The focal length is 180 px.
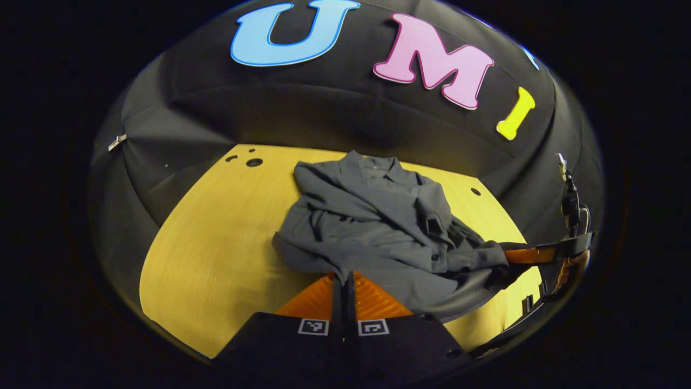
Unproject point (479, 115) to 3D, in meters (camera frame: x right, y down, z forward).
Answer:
(0.473, -0.331, 0.398)

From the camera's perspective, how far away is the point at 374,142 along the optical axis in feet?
1.823

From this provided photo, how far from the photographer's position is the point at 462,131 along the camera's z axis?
0.472m

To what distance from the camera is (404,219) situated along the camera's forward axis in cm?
32.5

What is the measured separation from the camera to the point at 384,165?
21.65 inches

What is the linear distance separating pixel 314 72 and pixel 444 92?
0.375m

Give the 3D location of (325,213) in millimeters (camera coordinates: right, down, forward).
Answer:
(-35, 32, 314)

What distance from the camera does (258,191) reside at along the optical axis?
372mm

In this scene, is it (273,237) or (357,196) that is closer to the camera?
(273,237)

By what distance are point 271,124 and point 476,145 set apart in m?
0.769

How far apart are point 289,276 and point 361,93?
1.661 ft

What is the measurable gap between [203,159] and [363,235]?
25.92 inches

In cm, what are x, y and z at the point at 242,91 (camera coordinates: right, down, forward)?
(-30.1, -35.4, 34.4)

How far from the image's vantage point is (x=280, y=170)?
0.451 meters

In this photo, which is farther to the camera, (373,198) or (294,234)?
(373,198)

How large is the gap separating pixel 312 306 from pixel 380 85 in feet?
1.706

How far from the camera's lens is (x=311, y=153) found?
22.14 inches

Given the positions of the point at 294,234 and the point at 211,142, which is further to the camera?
the point at 211,142

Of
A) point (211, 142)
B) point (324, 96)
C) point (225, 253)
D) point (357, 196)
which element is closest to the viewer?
point (225, 253)

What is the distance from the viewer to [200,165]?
49.1 centimetres

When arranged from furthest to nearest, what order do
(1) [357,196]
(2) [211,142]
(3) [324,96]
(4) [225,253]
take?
(2) [211,142]
(3) [324,96]
(1) [357,196]
(4) [225,253]

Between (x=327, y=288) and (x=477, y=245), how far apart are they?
36.8 cm

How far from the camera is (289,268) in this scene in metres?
0.242
